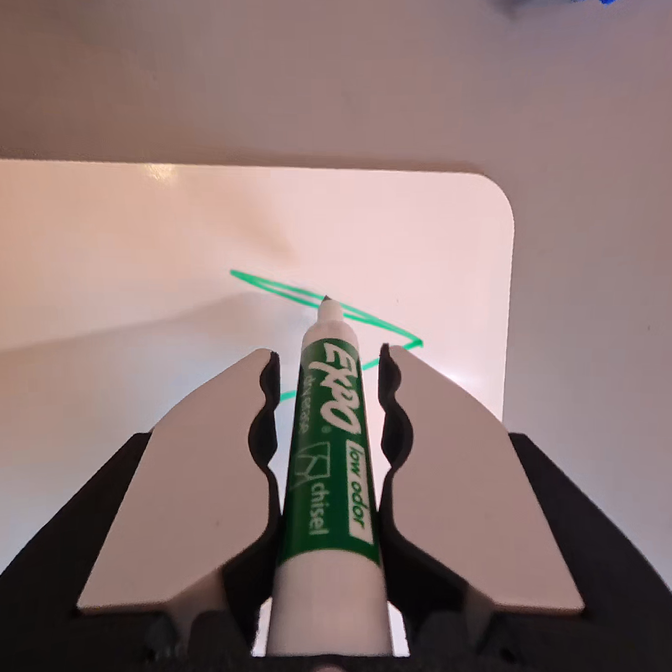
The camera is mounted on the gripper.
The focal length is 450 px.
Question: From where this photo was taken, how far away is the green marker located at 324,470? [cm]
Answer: 7.9 cm

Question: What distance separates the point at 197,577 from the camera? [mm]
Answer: 62 mm

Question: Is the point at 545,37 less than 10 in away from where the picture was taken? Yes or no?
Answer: yes

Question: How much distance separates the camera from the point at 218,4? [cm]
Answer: 15.6 cm

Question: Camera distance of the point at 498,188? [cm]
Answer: 18.3 cm

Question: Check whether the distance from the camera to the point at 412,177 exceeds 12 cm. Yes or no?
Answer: yes

